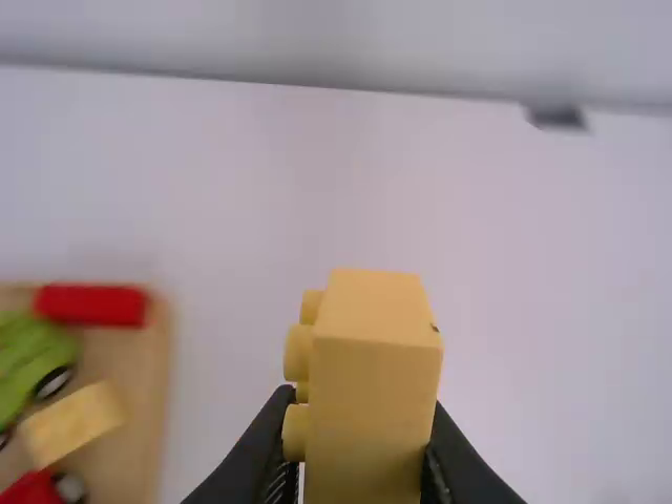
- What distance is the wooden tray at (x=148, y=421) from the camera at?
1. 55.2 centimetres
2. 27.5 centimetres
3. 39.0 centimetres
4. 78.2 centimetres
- 2
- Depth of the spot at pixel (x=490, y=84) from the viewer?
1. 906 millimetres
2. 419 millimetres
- 2
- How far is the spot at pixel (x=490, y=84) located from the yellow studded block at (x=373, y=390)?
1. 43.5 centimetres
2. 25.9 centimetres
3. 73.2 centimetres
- 1
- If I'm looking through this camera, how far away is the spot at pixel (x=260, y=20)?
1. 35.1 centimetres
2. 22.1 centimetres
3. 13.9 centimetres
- 1
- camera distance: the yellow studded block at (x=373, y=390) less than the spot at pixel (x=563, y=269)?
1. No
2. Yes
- 2
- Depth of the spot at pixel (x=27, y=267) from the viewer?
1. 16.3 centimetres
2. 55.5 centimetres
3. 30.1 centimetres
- 3
